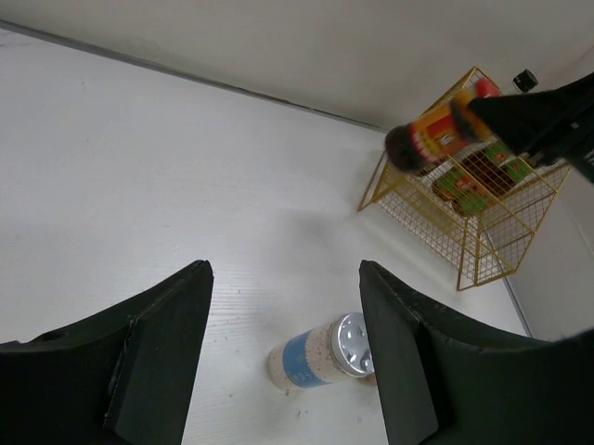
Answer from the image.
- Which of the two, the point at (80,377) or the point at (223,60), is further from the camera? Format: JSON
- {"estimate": "point at (223,60)"}
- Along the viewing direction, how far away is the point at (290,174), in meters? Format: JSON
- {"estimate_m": 0.603}
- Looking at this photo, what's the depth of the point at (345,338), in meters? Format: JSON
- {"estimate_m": 0.328}
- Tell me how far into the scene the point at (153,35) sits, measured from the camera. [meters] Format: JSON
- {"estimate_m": 0.548}
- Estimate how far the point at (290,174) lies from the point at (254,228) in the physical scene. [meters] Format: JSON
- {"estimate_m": 0.132}
